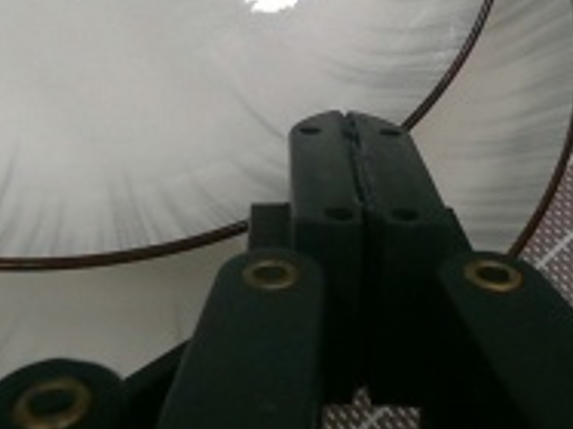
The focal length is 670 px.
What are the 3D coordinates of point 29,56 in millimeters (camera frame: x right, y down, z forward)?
(-60, -37, 153)

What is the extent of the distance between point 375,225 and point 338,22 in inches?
3.80

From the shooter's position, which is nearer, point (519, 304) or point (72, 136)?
point (519, 304)

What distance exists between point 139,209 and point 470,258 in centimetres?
7.7

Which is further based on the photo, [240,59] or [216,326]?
[240,59]

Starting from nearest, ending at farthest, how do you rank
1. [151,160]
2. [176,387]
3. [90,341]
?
[176,387], [90,341], [151,160]

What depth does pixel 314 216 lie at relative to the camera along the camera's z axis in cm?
8.2

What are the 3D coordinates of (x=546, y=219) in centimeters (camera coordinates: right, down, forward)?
(6.1, 0.1, 15.6)

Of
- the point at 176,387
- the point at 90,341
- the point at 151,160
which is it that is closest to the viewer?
the point at 176,387

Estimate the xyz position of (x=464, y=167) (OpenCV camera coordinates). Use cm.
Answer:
(3.6, -1.0, 13.5)

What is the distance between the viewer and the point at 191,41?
6.30 inches

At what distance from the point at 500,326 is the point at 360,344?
0.079 feet

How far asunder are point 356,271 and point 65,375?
0.117 feet

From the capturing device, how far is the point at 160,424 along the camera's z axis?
0.177 ft

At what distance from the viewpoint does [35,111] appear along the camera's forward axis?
148 millimetres

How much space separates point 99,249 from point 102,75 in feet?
0.158

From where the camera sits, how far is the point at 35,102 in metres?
0.149

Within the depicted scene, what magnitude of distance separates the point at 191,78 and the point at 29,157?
41 mm

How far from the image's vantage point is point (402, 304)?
0.081 m

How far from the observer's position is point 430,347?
0.258 feet

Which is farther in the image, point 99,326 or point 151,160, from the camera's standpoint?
point 151,160

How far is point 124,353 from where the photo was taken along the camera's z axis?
0.118 m

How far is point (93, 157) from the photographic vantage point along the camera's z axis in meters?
0.144
